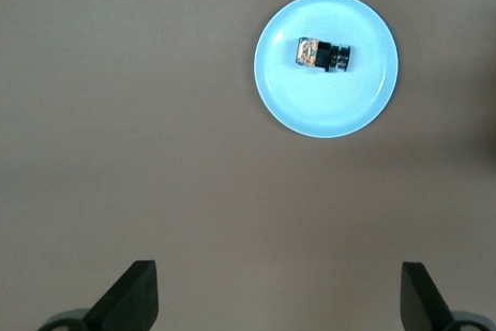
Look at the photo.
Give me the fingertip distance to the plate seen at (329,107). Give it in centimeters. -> approximately 40.8 centimeters
